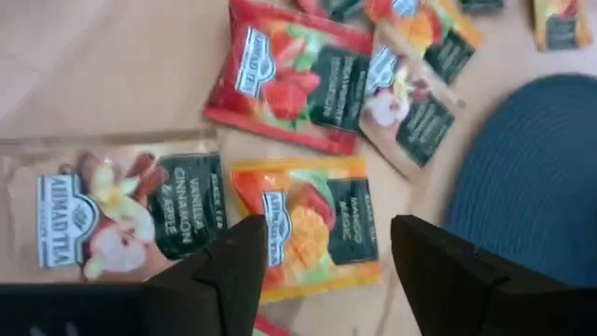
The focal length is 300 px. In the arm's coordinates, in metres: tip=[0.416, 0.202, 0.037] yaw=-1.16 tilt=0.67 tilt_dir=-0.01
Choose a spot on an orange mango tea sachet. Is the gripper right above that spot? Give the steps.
Orange mango tea sachet: pixel (312, 227)
Going straight down, the gripper lands at: (297, 226)
Gap right in the picture ≈ 0.008 m
Gap up in the picture ≈ 0.000 m
Picture right, in the arm's axes = (cos(yaw), sin(yaw)) = (cos(-1.16), sin(-1.16)) = (0.399, -0.917)
Picture up, in the arm's axes = (-sin(yaw), cos(yaw)) = (0.917, 0.399)
Move = gap right × picture right + gap up × picture up = 0.008 × (0.399, -0.917) + 0.000 × (0.917, 0.399) = (0.003, -0.007) m
Goal = tip + move = (0.416, 0.202) + (0.003, -0.007) = (0.419, 0.195) m
Length of the move = √(0.003² + (-0.007)²) = 0.008 m
Lined up (within 0.02 m)? 0.008 < 0.02, so yes
